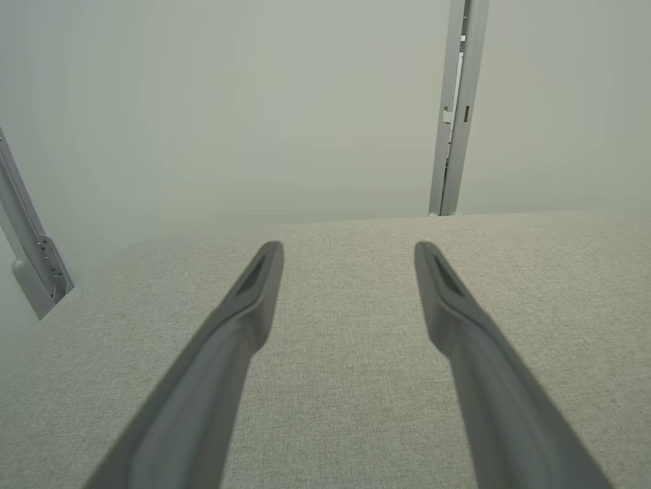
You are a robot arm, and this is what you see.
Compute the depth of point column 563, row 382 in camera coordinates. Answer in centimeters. Close to 25.3 centimeters.
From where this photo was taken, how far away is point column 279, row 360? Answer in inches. 11.3 inches.
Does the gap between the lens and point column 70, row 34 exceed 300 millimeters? yes
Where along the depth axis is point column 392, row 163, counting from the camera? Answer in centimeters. Approximately 78.4 centimeters.
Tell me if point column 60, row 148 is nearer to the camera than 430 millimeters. no
